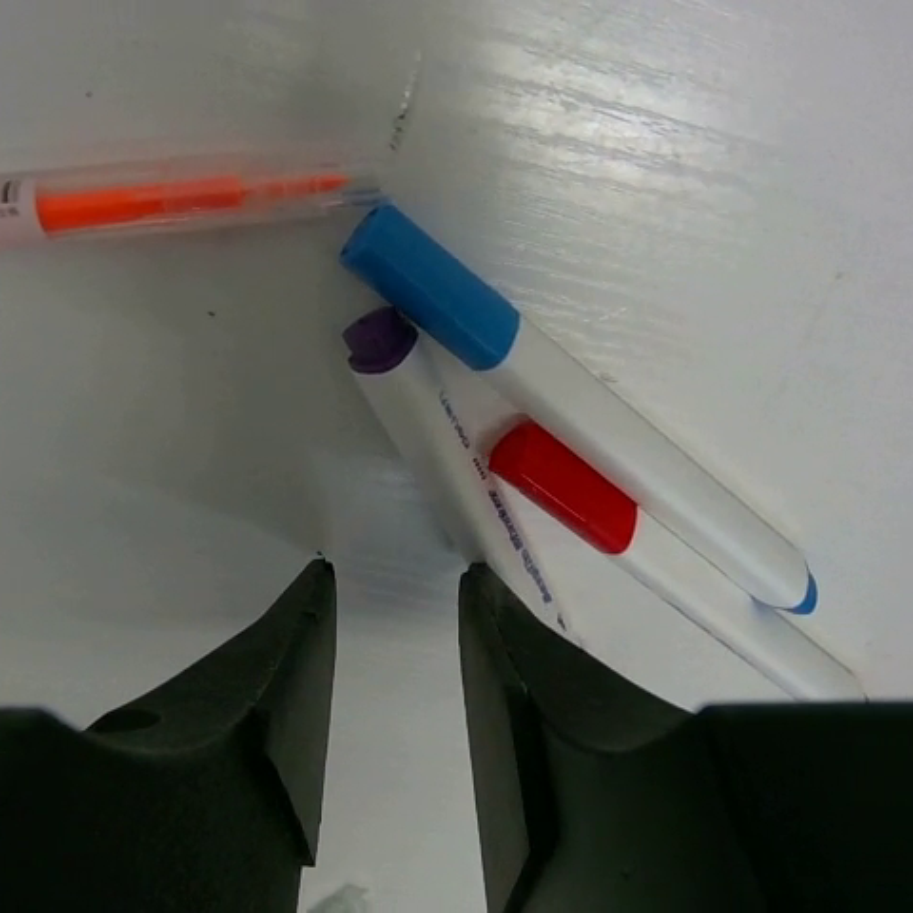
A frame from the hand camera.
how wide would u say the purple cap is Approximately 12 mm
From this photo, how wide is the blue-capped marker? Approximately 12 mm
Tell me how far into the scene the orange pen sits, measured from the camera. Approximately 115 mm
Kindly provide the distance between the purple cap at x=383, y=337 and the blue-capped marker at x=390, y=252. Approximately 15 mm
